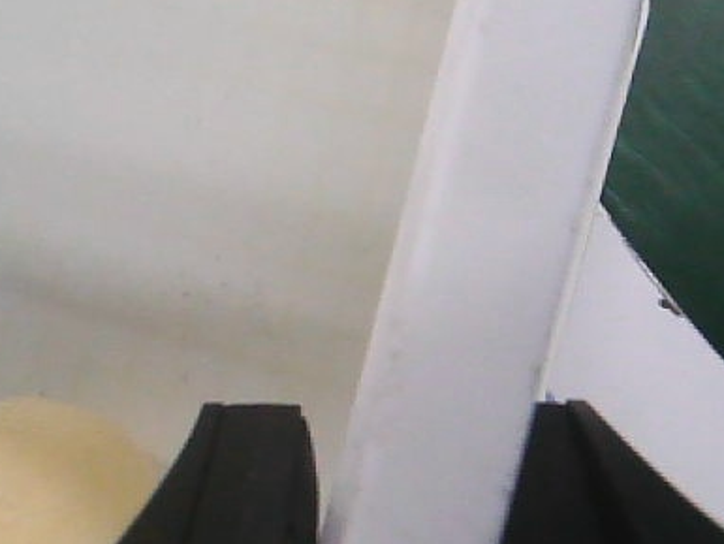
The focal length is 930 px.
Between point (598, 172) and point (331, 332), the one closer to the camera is point (598, 172).
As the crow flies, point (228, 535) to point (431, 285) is 3.0 centimetres.
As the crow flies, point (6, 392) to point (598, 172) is 29.6 centimetres.
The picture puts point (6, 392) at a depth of 34.0 centimetres.
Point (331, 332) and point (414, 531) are 23.1 centimetres apart.
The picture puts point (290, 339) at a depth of 32.3 centimetres.
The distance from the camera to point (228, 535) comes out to 8.7 centimetres.
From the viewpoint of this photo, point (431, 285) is 8.9 centimetres away.
